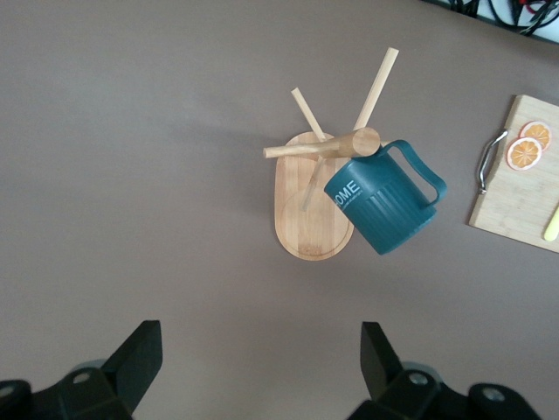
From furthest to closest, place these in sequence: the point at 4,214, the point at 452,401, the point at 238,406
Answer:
the point at 238,406
the point at 4,214
the point at 452,401

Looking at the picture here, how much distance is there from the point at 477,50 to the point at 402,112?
0.538 feet

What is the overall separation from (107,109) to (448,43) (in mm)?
574

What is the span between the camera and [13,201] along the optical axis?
1.806ft

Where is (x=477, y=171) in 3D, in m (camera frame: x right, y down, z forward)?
(0.349, -0.076, 0.602)

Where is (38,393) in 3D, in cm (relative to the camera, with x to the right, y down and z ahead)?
(-7.7, 5.7, 10.6)

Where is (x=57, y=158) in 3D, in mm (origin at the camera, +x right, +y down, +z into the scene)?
(-365, -89, 546)

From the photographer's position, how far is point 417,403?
0.313 feet

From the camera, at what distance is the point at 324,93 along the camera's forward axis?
56.3cm

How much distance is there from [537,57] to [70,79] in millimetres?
778

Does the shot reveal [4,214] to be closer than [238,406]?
Yes

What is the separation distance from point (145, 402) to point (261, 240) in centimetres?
37.3

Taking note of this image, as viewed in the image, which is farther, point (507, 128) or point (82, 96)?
point (507, 128)

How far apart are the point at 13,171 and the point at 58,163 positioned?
2.82 inches

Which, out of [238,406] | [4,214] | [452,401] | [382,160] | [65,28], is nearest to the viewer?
[452,401]

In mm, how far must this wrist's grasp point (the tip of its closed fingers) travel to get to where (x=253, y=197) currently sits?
426

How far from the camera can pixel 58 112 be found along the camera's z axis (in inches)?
21.09

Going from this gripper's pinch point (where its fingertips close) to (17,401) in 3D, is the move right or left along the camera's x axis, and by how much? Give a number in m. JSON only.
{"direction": "left", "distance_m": 0.066}

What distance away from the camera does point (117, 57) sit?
530 mm

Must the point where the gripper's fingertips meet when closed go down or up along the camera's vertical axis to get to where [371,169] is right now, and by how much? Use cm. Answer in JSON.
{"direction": "up", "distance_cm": 10.7}

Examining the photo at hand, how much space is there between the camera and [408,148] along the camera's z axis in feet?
1.071

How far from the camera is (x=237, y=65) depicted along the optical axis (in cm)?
54.6

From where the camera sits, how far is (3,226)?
1.820 ft

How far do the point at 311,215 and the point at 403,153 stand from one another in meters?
0.272

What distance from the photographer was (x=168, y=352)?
0.610 m

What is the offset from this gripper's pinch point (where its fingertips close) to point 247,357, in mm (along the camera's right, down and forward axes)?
(-53, 202, 458)

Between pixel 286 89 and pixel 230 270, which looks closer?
pixel 286 89
